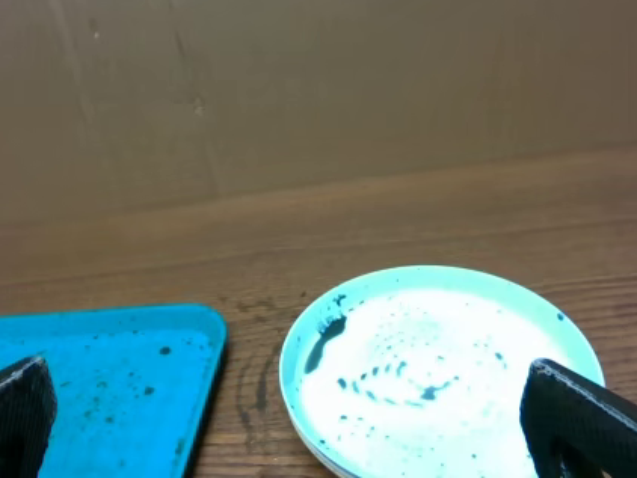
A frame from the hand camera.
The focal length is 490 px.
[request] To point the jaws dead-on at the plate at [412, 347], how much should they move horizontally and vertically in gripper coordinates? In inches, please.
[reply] 3.3 inches right / 6.0 inches down
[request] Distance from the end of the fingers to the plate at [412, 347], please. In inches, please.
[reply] 10.1 inches
